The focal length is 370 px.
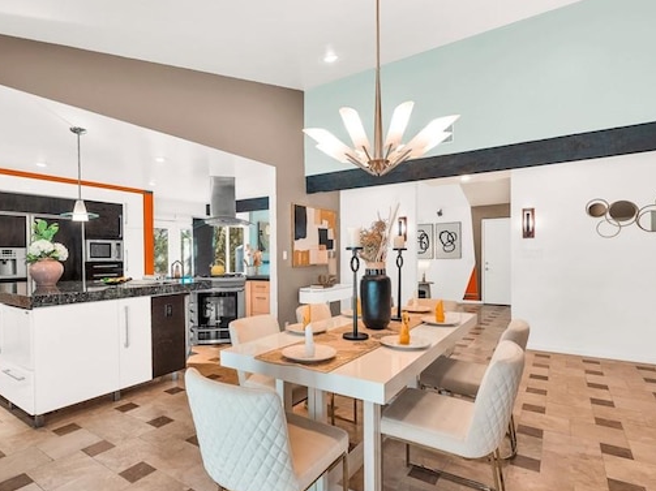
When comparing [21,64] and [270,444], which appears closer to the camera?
[270,444]

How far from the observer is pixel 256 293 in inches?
232

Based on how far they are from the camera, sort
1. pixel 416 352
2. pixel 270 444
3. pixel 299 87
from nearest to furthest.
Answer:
pixel 270 444 → pixel 416 352 → pixel 299 87

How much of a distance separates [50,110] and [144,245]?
146 inches

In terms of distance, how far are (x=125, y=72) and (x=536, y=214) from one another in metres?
4.74

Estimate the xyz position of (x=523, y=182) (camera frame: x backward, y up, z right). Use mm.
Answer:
(-4883, 771, 2413)

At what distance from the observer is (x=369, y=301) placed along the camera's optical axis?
223cm

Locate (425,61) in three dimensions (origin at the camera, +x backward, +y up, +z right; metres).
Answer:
(-4.76, 2.26, 1.18)

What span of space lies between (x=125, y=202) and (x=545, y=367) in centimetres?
623

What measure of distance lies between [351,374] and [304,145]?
4.56 metres

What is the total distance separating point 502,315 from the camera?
732cm

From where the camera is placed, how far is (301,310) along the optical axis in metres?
2.50

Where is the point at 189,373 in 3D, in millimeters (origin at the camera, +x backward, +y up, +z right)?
(-1235, -445, -483)

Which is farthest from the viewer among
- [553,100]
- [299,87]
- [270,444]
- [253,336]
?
[299,87]

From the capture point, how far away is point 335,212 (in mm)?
6204

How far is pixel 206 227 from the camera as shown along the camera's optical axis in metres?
8.39

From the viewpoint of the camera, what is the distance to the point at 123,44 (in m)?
2.90

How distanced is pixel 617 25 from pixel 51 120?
17.6 feet

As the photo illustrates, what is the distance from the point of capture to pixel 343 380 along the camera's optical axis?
1438 mm

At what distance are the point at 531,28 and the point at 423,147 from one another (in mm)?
2773

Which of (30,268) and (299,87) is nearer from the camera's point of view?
(30,268)

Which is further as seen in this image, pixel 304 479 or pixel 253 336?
pixel 253 336

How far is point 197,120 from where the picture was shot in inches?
147
